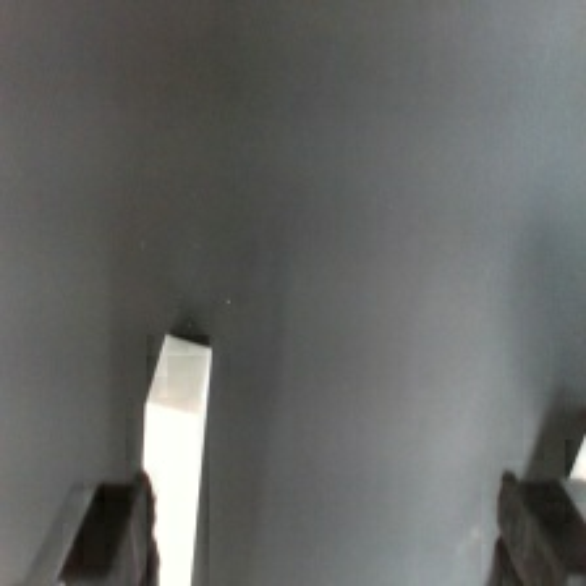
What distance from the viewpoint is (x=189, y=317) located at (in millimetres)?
187

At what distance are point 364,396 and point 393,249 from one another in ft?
0.145

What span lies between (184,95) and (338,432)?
113 mm

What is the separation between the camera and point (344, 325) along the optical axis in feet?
0.620

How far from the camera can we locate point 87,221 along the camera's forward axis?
17.5 cm

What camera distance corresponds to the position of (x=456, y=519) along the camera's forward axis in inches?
8.63

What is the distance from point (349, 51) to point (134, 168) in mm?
90

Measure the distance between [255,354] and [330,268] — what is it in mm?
42

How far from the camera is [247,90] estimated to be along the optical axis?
162 mm

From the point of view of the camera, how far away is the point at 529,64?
161 millimetres

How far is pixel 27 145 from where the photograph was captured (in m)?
0.166

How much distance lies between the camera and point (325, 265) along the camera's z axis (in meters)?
0.181

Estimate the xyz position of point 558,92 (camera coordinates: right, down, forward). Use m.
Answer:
(0.104, -0.044, 0.164)

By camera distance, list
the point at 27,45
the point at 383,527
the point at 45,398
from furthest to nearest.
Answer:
the point at 383,527, the point at 45,398, the point at 27,45

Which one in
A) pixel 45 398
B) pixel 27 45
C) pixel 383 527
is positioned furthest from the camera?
pixel 383 527

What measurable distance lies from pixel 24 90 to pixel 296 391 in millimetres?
133

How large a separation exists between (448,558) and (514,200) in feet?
0.381

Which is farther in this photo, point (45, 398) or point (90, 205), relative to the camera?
point (45, 398)

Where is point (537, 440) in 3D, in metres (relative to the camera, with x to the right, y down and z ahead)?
(0.120, 0.043, 0.207)

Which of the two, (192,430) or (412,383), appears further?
(412,383)

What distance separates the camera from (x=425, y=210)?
17.6cm

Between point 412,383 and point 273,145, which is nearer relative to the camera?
point 273,145

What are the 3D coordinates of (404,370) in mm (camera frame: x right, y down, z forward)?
(51, 22, 196)
